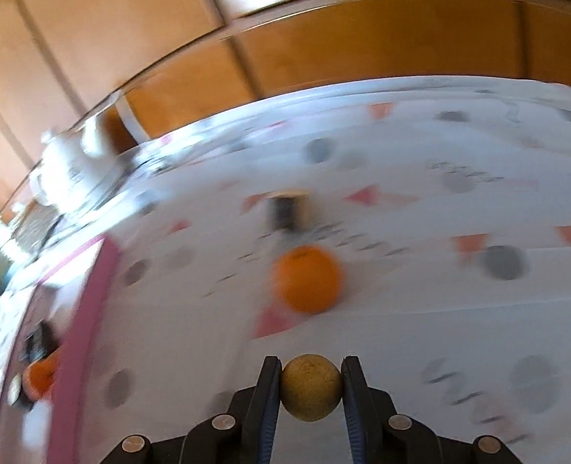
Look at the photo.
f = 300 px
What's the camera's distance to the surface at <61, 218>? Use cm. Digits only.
60.9
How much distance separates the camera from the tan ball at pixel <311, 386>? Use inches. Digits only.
3.7
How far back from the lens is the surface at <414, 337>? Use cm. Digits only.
13.7
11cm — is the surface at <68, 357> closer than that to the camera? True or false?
false
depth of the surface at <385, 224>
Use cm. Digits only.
20.3
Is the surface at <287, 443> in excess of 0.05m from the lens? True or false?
true
